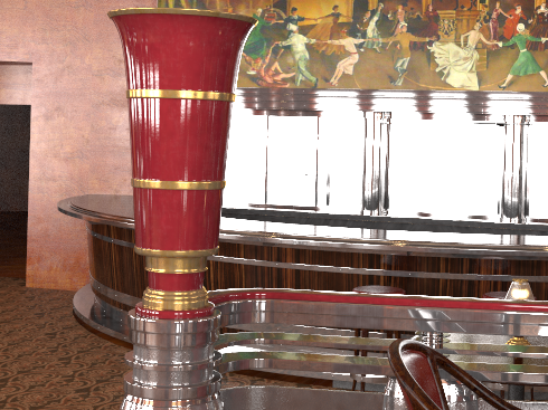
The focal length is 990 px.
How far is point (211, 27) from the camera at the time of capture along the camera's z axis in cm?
246

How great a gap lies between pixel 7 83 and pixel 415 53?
16.1 feet

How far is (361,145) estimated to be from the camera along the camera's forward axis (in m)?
10.1

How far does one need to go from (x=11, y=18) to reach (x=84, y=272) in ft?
9.39

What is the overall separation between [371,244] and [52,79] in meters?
5.53

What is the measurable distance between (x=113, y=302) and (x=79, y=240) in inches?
92.4

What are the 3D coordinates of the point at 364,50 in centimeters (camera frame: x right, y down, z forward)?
(90, -155, 987)

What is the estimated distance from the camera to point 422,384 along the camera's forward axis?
2542 millimetres

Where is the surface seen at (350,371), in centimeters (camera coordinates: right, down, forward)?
(22, 47, 284)

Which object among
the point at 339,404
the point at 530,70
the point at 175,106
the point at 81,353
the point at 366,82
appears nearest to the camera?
the point at 175,106

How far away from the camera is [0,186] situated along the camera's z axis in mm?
21756

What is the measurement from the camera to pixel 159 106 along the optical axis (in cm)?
249

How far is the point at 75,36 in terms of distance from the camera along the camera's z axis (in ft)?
35.4

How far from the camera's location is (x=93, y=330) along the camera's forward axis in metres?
9.09

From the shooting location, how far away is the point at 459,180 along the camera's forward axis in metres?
9.77

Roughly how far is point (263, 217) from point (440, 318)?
737cm

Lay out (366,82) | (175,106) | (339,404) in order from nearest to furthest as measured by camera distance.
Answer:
1. (175,106)
2. (339,404)
3. (366,82)

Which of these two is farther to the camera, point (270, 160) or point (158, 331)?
point (270, 160)

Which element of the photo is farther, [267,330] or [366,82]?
[366,82]

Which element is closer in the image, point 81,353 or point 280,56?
point 81,353

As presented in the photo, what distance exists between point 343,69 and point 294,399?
7.32m

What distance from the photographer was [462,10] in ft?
31.0

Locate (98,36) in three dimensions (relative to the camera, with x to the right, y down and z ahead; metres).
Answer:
(-1.86, -1.81, 10.71)
